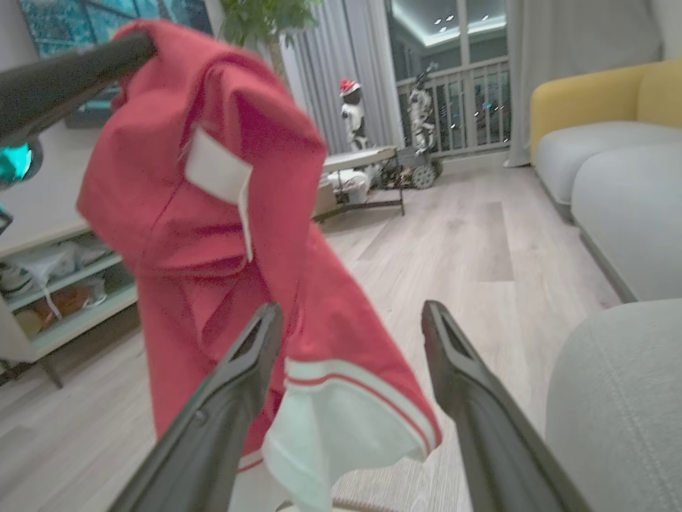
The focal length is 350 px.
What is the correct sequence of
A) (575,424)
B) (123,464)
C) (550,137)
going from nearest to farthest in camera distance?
(575,424), (123,464), (550,137)

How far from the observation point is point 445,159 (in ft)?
11.87

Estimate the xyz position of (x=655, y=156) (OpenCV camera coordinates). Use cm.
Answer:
(99.9, -31.7, 108.1)

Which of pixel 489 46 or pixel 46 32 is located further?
pixel 489 46

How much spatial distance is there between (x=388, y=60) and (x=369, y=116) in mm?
544

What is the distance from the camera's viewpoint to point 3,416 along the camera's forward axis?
1.16 meters

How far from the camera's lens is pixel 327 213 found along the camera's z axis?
2.48 m

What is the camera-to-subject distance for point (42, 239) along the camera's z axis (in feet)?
4.23

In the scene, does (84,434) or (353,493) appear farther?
(84,434)

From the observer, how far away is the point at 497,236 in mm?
1684

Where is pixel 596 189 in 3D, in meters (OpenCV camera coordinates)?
(0.867, -0.225, 1.173)

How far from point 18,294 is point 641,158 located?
2.19 metres

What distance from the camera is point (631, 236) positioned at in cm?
88.0

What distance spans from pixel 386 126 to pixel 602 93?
1.87 metres

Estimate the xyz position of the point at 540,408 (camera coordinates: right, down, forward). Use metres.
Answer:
(0.420, 0.321, 0.730)

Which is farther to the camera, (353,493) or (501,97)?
(501,97)

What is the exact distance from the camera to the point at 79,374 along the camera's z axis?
4.299ft

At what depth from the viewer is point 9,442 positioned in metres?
1.02

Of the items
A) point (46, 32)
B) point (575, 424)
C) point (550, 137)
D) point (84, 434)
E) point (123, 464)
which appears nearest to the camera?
point (575, 424)

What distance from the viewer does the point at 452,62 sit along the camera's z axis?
11.176 ft

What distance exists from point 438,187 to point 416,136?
508 mm

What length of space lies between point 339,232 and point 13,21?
1865 mm

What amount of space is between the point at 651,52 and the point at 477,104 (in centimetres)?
134.7
